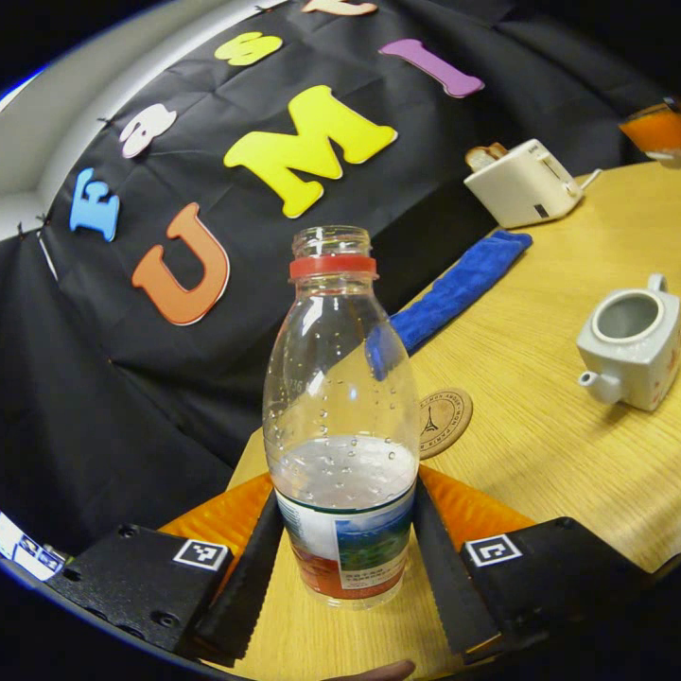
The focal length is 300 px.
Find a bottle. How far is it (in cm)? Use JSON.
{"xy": [341, 410], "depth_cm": 9.1}
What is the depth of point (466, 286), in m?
0.464
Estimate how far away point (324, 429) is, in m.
0.090
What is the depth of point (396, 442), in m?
0.096
